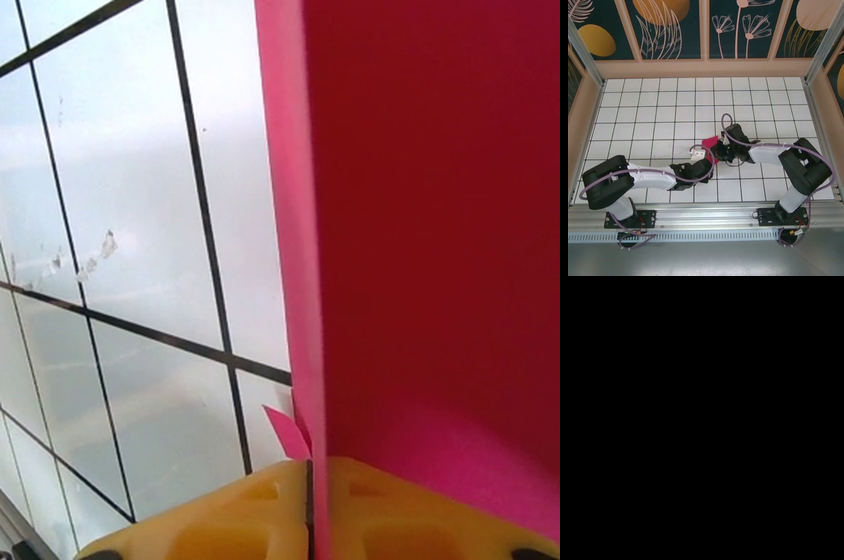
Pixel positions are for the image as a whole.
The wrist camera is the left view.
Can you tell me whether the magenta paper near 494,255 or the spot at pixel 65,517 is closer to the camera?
magenta paper near 494,255

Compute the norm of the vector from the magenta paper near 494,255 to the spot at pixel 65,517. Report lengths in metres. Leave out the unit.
0.349

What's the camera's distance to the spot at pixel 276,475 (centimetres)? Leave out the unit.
8.3

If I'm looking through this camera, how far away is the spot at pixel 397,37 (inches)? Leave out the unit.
3.5

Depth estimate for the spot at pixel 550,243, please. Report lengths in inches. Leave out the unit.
3.3

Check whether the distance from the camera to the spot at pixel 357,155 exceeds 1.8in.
Yep

